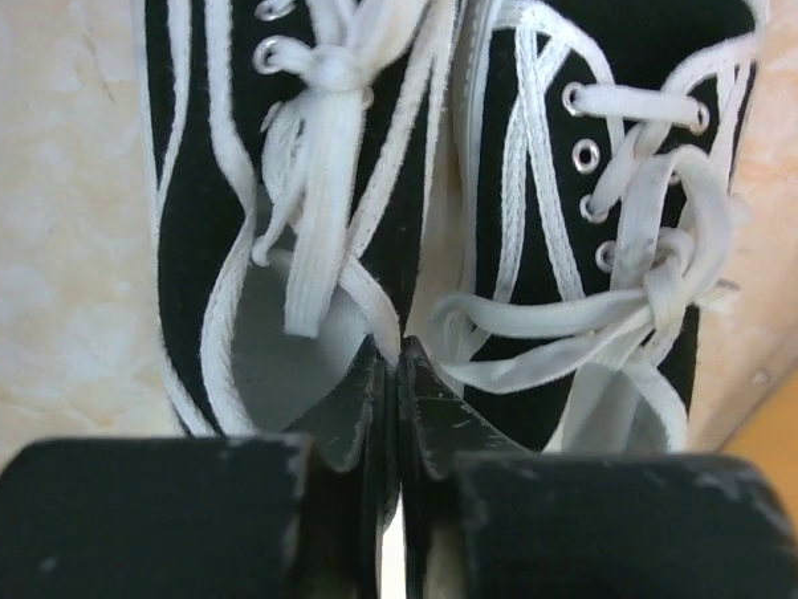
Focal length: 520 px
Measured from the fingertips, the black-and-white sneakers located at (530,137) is 0.069 m away.
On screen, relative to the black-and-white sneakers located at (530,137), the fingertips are lower.
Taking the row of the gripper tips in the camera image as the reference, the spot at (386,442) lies below it.
